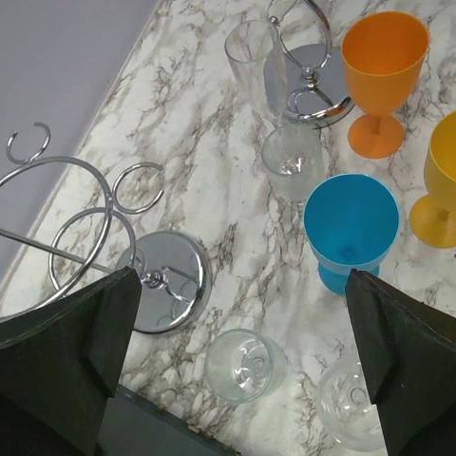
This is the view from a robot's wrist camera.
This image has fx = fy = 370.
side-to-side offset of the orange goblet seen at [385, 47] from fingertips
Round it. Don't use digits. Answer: right fifteen centimetres
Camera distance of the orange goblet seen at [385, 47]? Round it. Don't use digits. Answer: forty-one centimetres
